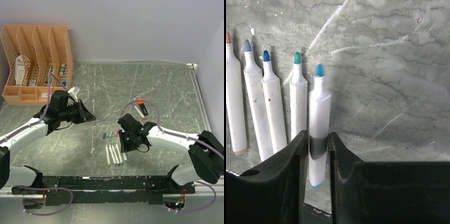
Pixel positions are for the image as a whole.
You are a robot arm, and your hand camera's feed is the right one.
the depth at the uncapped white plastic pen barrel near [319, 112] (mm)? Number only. 131
